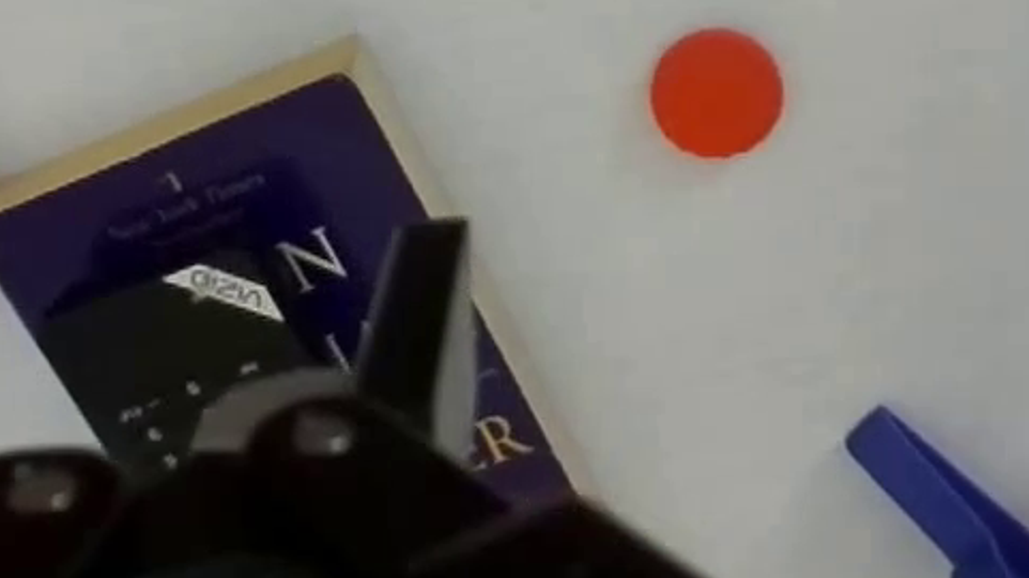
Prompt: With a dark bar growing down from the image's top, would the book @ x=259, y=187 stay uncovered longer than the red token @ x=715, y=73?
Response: yes

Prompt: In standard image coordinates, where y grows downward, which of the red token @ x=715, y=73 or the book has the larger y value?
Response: the book

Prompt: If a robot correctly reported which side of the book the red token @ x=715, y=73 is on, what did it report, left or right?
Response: right

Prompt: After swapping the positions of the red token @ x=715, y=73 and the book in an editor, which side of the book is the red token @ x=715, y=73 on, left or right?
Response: left

